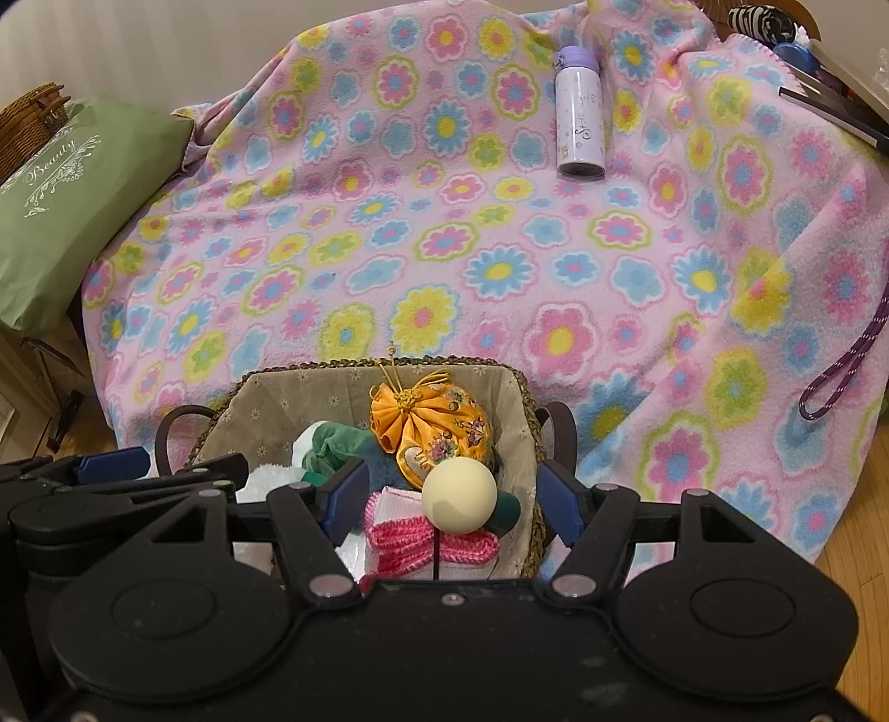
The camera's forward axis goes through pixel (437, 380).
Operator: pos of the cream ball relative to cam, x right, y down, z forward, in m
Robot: (0.001, 0.059, 0.186)
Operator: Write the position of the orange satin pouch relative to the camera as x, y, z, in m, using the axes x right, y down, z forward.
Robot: (-0.017, 0.039, 0.261)
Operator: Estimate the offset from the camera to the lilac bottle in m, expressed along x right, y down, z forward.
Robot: (0.157, -0.304, 0.439)
